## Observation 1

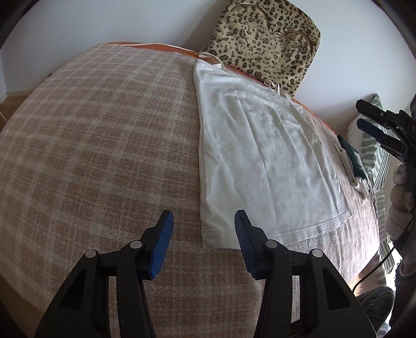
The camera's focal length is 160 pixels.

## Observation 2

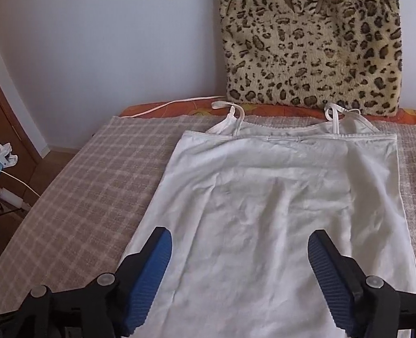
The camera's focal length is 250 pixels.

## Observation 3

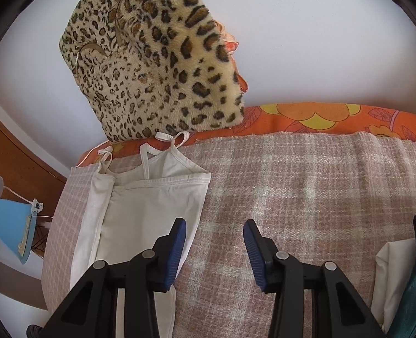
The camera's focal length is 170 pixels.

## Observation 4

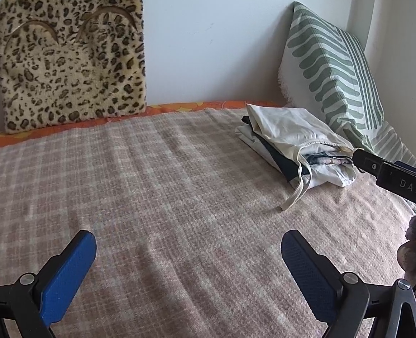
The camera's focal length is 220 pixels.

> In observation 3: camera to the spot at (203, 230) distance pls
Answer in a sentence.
The spot at (203, 230) sits 161 millimeters from the camera.
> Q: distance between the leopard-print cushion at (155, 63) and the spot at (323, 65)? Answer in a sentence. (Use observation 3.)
The spot at (323, 65) lies at a distance from the leopard-print cushion at (155, 63) of about 263 millimeters.
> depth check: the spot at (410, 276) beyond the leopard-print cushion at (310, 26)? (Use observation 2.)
no
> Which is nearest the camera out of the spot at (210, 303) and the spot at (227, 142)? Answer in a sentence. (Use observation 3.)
Looking at the spot at (210, 303) and the spot at (227, 142), the camera sits closer to the spot at (210, 303).
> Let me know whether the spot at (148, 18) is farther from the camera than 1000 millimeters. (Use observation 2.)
no
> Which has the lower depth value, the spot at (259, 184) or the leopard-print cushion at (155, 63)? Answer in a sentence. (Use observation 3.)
Between the leopard-print cushion at (155, 63) and the spot at (259, 184), the nearer to the camera turns out to be the spot at (259, 184).
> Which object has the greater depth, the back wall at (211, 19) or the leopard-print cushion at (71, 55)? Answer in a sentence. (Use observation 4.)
Comparing the leopard-print cushion at (71, 55) and the back wall at (211, 19), the more distant object is the back wall.
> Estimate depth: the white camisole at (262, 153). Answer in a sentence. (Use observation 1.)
The camera is separated from the white camisole at (262, 153) by 225 millimeters.
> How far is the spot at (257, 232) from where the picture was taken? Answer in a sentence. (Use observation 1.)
The distance from the camera to the spot at (257, 232) is 88 millimeters.
